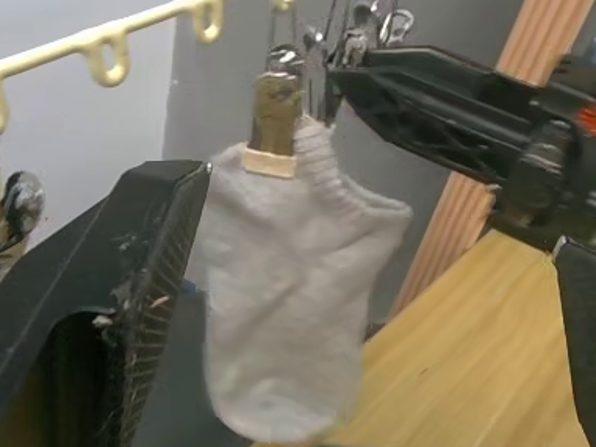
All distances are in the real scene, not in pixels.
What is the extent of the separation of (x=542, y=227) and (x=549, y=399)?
0.285m

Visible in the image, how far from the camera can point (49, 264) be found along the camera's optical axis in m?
0.070

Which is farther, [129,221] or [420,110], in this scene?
[420,110]

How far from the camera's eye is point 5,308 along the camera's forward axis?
6.5 cm

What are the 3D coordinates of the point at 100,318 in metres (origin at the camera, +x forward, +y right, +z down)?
(0.065, -0.020, 0.010)

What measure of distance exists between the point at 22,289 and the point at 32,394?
0.012m

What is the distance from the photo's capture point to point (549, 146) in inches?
7.15

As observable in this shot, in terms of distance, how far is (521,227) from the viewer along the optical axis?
0.196 metres

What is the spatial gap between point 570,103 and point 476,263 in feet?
1.238

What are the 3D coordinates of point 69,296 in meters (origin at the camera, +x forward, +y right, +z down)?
(0.066, -0.024, 0.007)

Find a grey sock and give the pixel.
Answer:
(282, 286)

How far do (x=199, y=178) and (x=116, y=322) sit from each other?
34 mm

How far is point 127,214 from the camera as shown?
0.078 meters

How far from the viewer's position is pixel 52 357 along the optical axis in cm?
6.4

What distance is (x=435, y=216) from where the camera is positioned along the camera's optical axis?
0.598 metres

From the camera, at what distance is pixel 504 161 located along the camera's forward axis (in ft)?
0.625

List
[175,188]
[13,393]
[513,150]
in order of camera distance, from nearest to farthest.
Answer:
[13,393] < [175,188] < [513,150]
